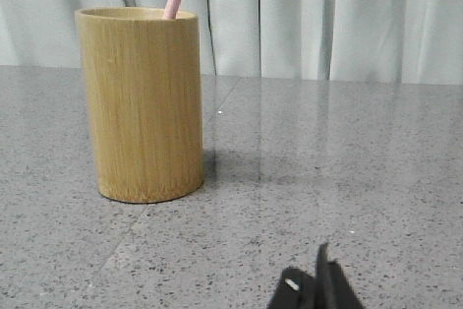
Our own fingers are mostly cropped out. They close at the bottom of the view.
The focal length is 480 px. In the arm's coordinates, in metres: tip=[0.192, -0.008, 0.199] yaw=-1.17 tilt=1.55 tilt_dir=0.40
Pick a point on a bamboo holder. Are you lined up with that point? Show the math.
Bamboo holder: pixel (143, 104)
Spot straight below the gripper: below the image
Gap right in the image ≈ -0.114 m
Gap up in the image ≈ 0.224 m
Image right, in the arm's axes = (cos(yaw), sin(yaw)) = (cos(-1.17), sin(-1.17)) = (0.390, -0.921)
Image up, in the arm's axes = (-sin(yaw), cos(yaw)) = (0.921, 0.390)
Move = gap right · image right + gap up · image up = -0.114 · (0.390, -0.921) + 0.224 · (0.921, 0.390) = (0.162, 0.192) m
Goal = tip + move = (0.192, -0.008) + (0.162, 0.192) = (0.354, 0.184) m
Length of the move = √(0.162² + 0.192²) = 0.251 m
Lined up (within 0.02 m)? 0.251 ≥ 0.02, so no
